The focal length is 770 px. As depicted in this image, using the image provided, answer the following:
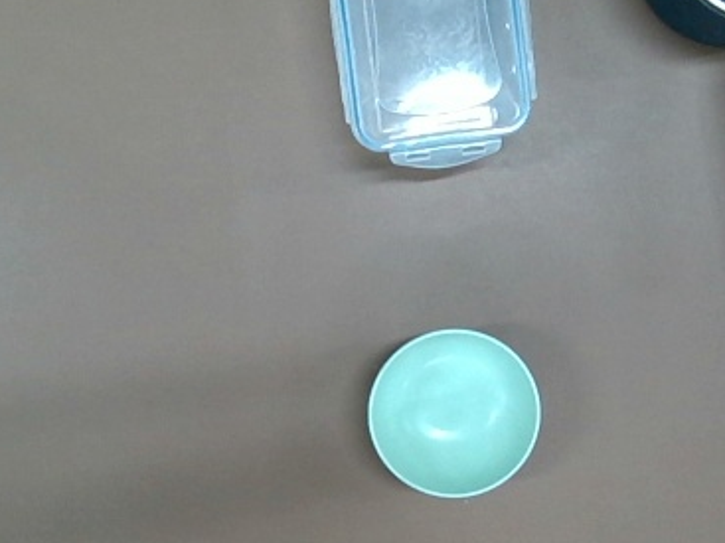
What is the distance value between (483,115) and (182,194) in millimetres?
253

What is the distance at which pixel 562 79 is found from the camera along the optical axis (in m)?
0.62

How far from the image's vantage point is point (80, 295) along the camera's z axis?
652 mm

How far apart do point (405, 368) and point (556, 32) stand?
0.30m

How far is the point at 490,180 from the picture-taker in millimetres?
628

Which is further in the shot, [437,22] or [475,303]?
[475,303]

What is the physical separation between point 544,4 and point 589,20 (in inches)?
1.52

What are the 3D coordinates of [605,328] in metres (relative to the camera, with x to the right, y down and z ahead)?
(0.204, 0.048, 0.629)

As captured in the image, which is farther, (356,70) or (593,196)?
(593,196)

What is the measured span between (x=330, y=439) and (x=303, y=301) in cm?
12.0

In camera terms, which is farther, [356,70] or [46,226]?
[46,226]

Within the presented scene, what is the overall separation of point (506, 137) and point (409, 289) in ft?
0.48

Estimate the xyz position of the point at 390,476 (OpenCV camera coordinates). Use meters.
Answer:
(0.024, 0.176, 0.644)

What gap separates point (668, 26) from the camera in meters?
0.61

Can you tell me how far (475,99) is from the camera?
57.4 cm

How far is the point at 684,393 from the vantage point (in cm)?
62.6

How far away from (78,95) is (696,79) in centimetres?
50.2

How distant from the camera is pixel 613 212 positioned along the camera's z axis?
2.045ft

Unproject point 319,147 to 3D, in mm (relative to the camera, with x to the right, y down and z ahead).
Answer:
(-35, -100, 634)

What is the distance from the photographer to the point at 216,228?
2.107ft

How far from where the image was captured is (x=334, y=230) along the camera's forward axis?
0.64 metres
